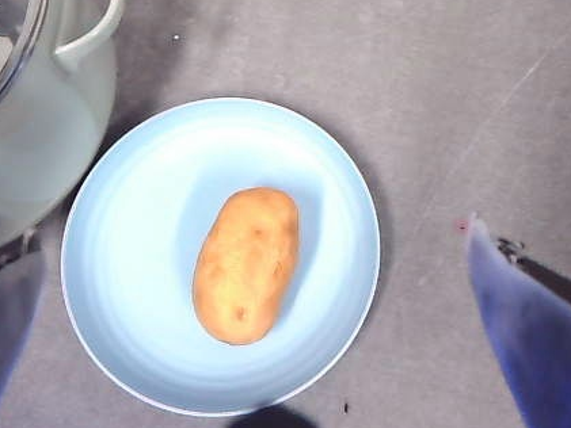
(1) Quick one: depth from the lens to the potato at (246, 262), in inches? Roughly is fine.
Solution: 14
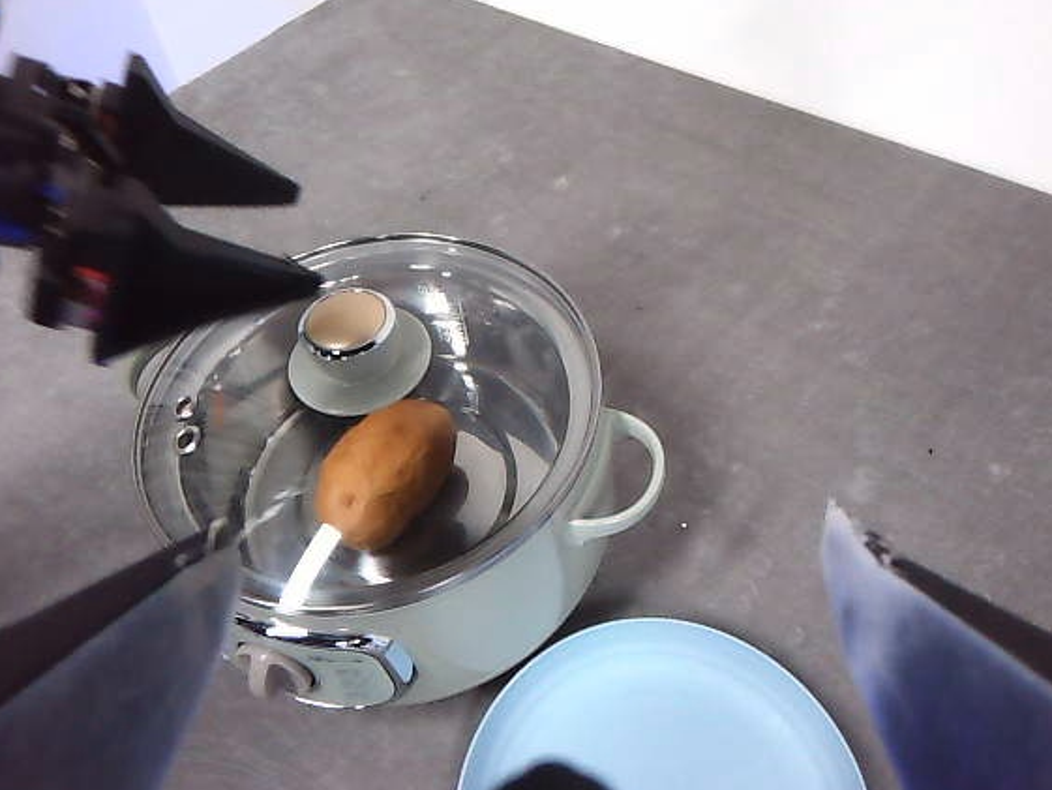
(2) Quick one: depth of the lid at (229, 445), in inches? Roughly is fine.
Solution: 19
